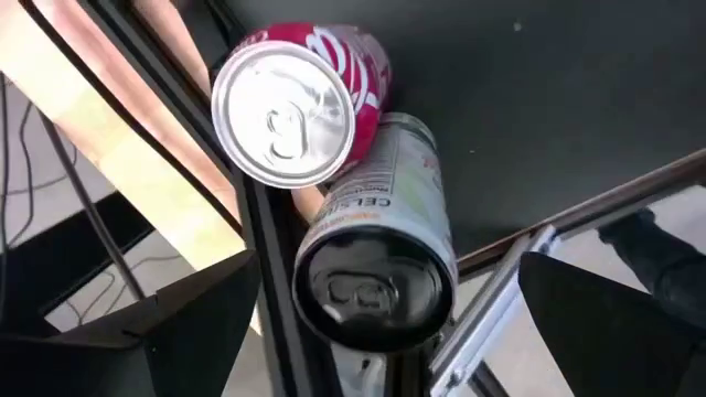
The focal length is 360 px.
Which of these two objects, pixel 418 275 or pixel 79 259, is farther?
pixel 79 259

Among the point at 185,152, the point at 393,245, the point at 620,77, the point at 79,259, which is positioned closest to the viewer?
the point at 393,245

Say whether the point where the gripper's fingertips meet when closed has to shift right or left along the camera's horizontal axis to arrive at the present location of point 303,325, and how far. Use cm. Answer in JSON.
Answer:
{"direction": "left", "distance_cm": 3.2}

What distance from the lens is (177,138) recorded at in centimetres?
28.1

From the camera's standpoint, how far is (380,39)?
232mm

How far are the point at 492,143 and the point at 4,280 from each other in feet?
1.76

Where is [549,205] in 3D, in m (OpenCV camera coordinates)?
(0.144, 0.003, 0.264)

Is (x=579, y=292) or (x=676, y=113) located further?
(x=676, y=113)

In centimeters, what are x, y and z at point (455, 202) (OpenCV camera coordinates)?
(7.6, 0.0, 27.7)

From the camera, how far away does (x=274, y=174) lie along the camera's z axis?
0.14 meters

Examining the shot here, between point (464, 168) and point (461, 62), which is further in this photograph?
point (464, 168)

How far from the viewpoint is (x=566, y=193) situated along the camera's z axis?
25.8 centimetres

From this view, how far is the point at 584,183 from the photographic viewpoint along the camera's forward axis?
0.25 m

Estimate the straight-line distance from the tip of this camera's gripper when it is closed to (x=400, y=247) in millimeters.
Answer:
8

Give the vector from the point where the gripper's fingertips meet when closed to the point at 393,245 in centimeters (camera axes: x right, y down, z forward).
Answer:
(0.2, -0.5, 0.5)

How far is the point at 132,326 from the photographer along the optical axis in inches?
2.32

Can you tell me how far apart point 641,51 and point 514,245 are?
14.8cm

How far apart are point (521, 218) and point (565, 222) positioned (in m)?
0.03

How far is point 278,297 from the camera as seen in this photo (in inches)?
6.12

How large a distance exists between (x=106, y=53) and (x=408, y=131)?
0.23m

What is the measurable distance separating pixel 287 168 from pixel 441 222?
62 mm

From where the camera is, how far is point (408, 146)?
0.18 meters

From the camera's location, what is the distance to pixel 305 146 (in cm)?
13.4

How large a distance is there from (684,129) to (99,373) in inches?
12.15

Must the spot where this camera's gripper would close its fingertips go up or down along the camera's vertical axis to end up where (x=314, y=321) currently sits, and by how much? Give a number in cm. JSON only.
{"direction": "down", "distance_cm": 2.5}

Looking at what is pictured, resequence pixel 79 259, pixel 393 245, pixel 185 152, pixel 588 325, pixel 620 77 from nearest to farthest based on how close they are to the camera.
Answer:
pixel 588 325, pixel 393 245, pixel 620 77, pixel 185 152, pixel 79 259

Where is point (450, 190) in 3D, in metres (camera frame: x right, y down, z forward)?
(0.072, -0.009, 0.272)
